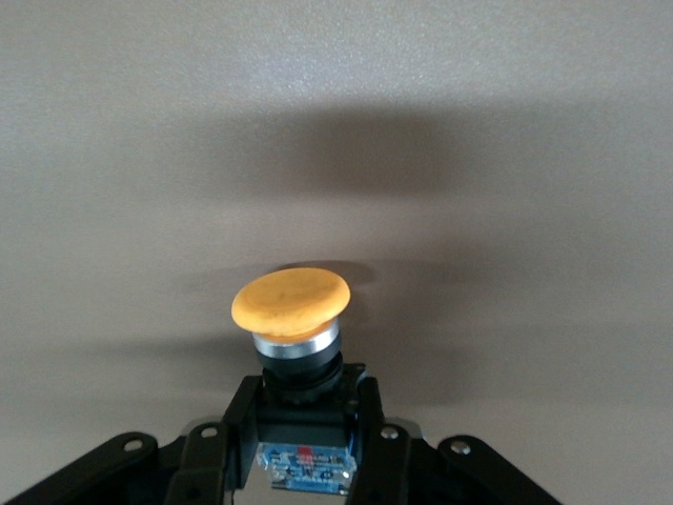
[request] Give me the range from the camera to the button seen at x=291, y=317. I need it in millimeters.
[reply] 125 mm
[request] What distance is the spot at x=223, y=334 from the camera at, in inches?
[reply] 7 in
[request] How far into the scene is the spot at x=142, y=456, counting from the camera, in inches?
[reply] 4 in
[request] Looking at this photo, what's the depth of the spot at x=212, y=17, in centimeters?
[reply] 13 cm
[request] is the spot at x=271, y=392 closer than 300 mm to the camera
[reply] Yes
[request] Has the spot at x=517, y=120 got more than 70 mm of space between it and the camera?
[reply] Yes
